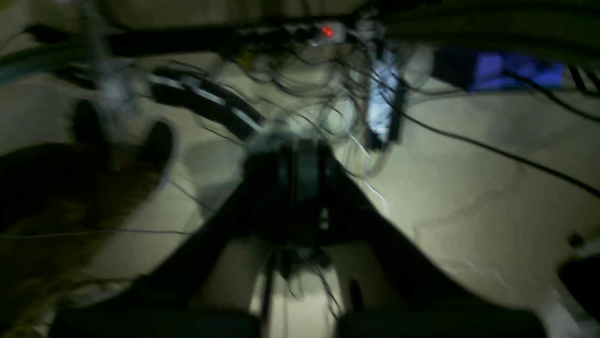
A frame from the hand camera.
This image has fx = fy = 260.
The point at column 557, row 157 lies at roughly 28.8 inches from the camera.
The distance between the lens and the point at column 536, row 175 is 30.8 inches.
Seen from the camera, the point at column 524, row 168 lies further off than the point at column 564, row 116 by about 4.0 inches.
